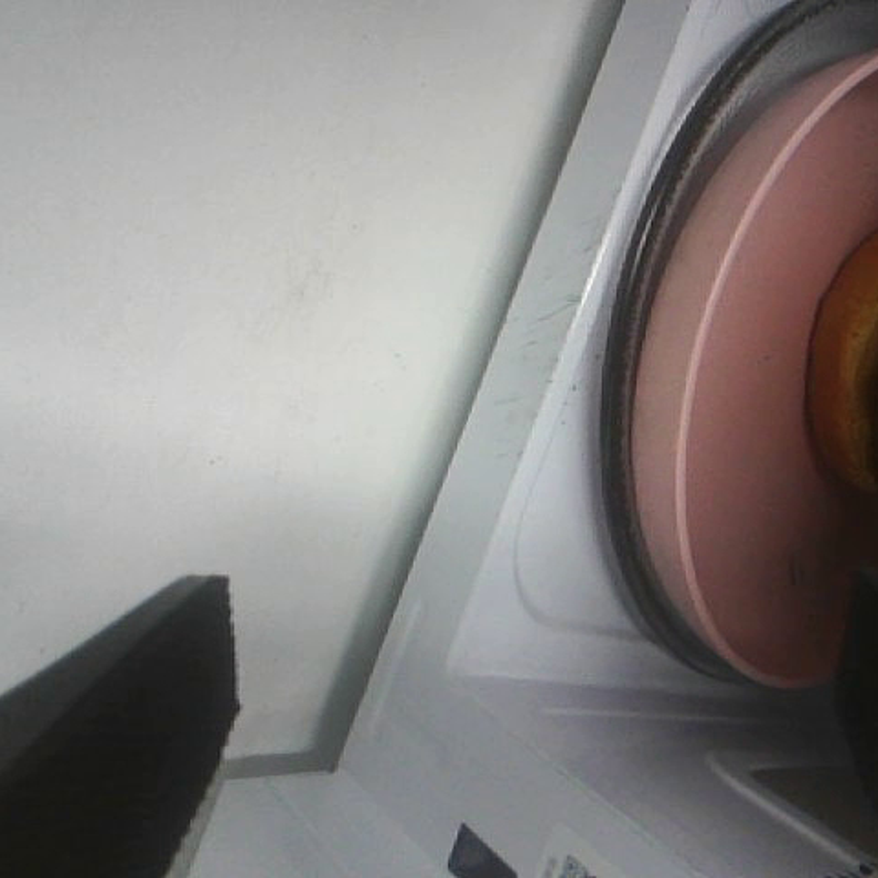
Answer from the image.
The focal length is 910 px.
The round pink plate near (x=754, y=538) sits 21.0 centimeters from the gripper's fingertips.
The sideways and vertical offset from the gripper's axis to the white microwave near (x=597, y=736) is 1.8 centimeters to the right and 9.7 centimeters down.
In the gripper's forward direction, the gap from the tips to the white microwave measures 9.4 centimeters.
